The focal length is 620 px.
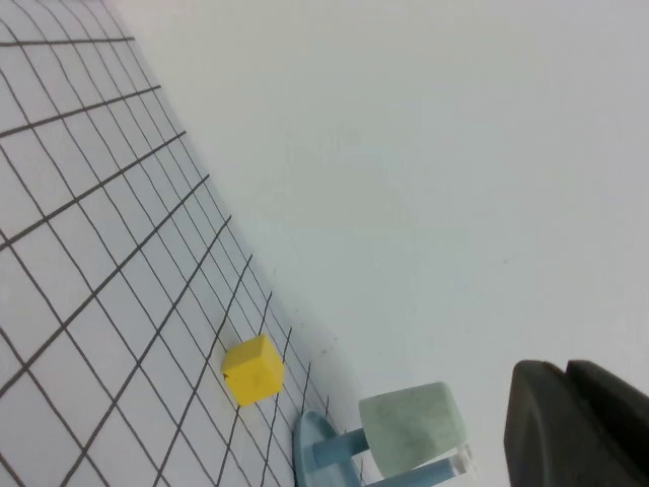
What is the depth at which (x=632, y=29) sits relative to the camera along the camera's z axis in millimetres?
606

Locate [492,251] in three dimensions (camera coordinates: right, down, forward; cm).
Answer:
(18.3, 0.1, 69.0)

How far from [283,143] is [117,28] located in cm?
19.2

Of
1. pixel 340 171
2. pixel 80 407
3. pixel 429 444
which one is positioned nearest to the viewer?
pixel 80 407

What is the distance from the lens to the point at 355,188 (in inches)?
26.41

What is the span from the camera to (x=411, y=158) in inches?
25.88

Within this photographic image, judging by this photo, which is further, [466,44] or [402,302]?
[402,302]

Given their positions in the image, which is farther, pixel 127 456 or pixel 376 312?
pixel 376 312

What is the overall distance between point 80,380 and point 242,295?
0.295m

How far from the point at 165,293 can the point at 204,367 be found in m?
0.061

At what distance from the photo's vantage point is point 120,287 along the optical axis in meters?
0.388

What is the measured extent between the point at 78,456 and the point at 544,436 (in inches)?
10.29

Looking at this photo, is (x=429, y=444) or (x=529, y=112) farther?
(x=529, y=112)

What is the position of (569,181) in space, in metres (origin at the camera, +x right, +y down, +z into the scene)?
(0.256, -0.074, 0.659)

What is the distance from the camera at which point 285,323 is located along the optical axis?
705 mm

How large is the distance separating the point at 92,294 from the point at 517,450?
316 millimetres

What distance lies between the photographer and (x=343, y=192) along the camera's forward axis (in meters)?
0.673

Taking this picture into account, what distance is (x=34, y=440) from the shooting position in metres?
0.267

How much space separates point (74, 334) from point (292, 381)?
0.344 m

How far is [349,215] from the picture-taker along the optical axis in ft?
2.238

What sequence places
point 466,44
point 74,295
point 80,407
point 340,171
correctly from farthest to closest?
point 340,171, point 466,44, point 74,295, point 80,407

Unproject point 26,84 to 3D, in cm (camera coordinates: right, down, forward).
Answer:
(-18.6, -10.3, 38.5)

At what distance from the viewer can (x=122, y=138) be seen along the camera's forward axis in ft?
1.606
